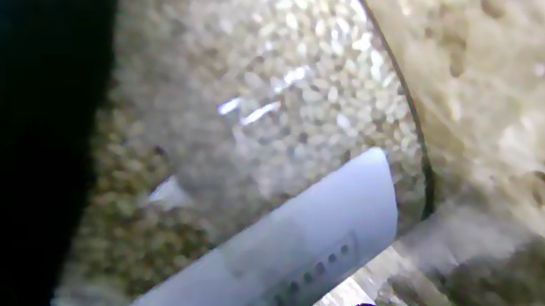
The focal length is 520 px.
**Question:** what is distance between the spot at pixel (544, 286) and the white paper label at (249, 280)
No need to be exact.
**Answer:** 2 inches

**Question:** Distance of the white paper label at (249, 280) from the lens? No need to be exact.
**Answer:** 3 inches

**Question:** Tell me which of the spot at pixel (471, 201) and the spot at pixel (429, 241) is more distant from the lens.
**Answer:** the spot at pixel (429, 241)

**Question:** From this vantage point, how far off is the spot at pixel (544, 286)? No need to be exact.
**Answer:** 3 inches

**Question:** Range to the spot at pixel (89, 126)? No need to be exact.
**Answer:** 3 inches

